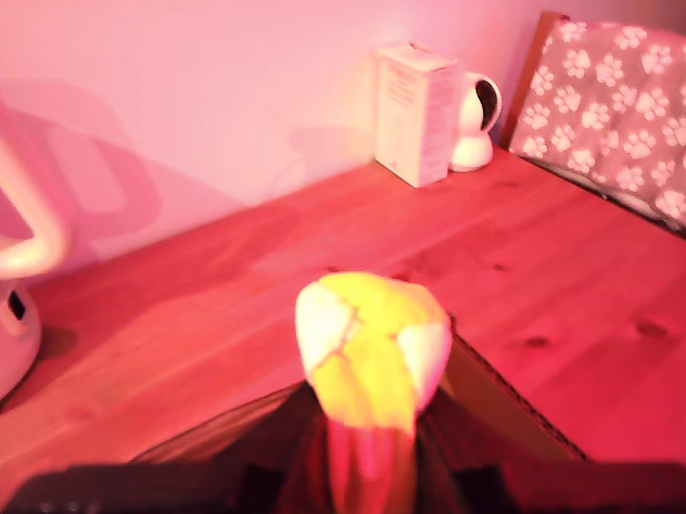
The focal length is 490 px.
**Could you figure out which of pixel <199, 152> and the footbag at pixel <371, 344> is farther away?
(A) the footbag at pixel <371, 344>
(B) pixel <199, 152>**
(B)

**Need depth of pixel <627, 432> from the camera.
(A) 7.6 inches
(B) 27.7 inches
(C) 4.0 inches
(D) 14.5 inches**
(D)

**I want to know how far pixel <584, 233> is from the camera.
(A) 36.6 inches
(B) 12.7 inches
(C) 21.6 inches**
(C)

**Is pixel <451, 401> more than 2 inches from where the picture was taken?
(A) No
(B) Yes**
(B)

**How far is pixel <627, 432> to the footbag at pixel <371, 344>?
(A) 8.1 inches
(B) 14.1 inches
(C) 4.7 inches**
(B)

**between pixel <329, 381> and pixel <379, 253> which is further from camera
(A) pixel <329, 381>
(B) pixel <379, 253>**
(B)

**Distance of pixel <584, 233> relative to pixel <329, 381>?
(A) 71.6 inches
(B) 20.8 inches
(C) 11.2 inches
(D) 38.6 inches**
(B)

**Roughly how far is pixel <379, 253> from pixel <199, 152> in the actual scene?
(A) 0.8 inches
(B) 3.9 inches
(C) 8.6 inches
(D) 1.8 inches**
(C)

